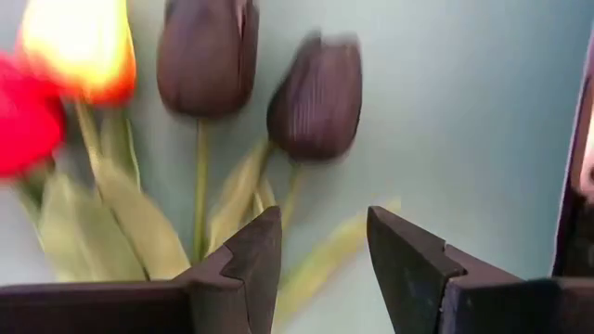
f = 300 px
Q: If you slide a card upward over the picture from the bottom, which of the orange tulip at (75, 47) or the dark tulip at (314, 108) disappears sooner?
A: The dark tulip.
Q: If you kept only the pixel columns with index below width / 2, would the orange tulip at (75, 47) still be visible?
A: Yes.
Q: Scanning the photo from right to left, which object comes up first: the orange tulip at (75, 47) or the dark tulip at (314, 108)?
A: The dark tulip.
